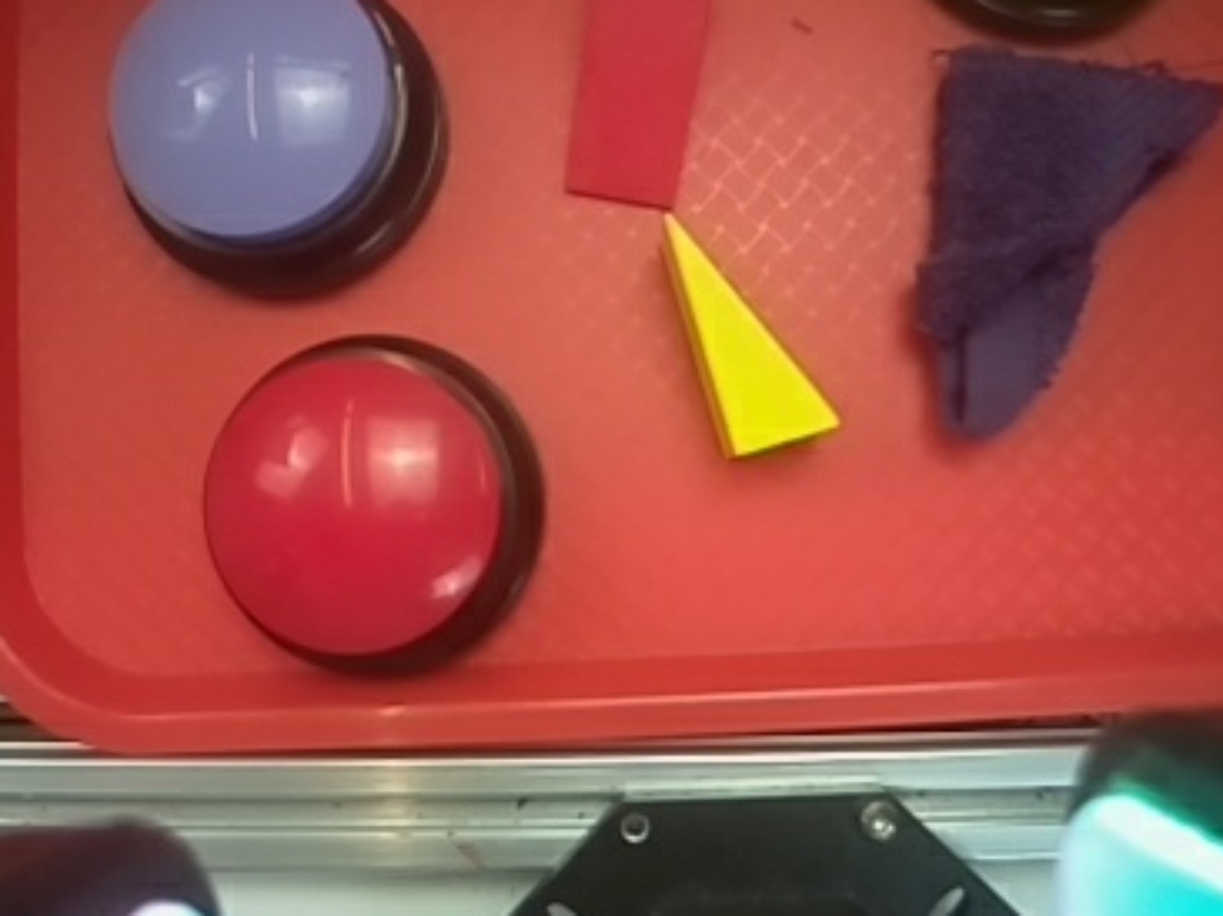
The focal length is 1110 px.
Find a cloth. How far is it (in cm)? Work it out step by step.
Position in the image: (1037, 215)
Edge pixels: (1051, 378), (1085, 62)
Apparent size = √((1085 - 1051)² + (378 - 62)²) = 318 px
Actual size ≈ 8.5 cm
Depth = focal length × actual size / apparent size = 1110 × 8.5 / 318 = 29.7 cm
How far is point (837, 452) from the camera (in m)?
0.29
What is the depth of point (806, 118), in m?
0.30
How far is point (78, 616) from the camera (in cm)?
29.1
